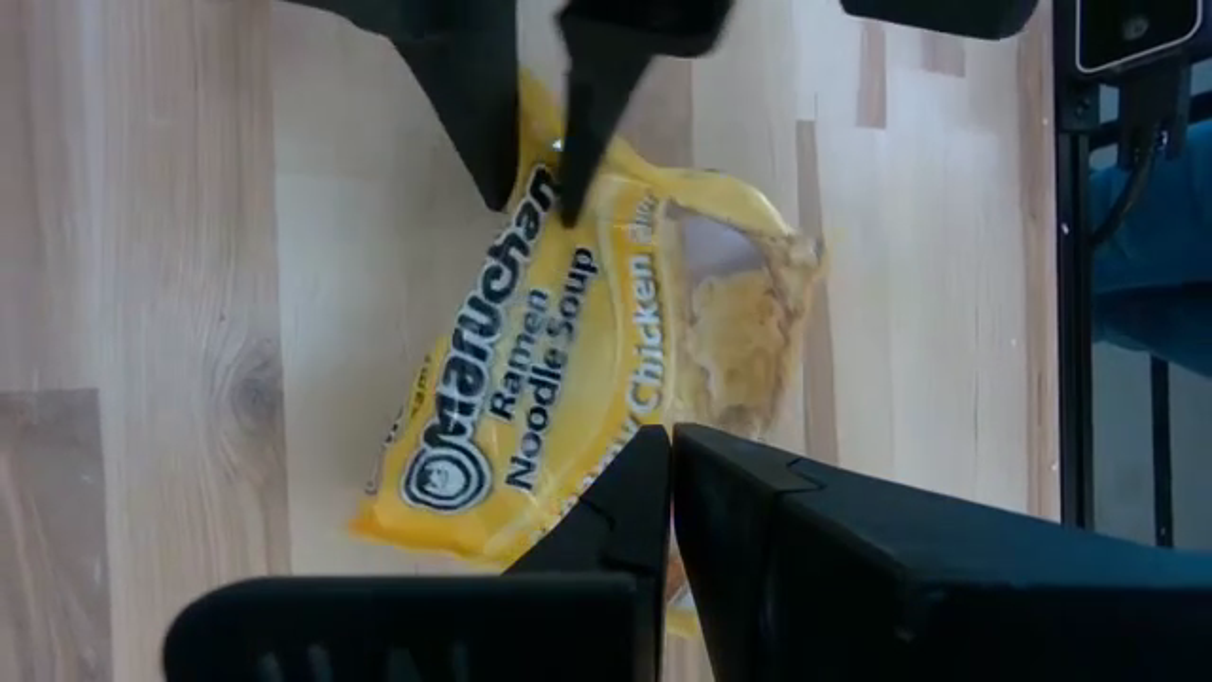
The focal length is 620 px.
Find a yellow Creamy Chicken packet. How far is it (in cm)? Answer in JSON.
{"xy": [629, 319], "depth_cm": 17.1}
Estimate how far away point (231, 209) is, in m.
0.17
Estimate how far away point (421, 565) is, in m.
0.18
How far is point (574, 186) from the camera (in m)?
0.16
